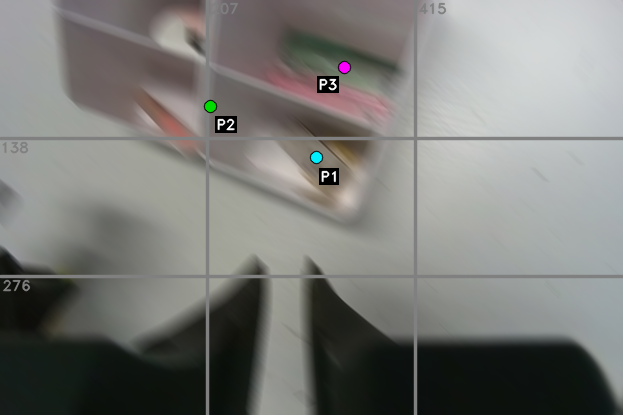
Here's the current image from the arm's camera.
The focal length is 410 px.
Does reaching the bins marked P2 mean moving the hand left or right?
Left.
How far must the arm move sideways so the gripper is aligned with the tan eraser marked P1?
Right: 0.015 m.
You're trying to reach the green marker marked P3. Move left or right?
Right.
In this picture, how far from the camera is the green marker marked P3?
~0.259 m.
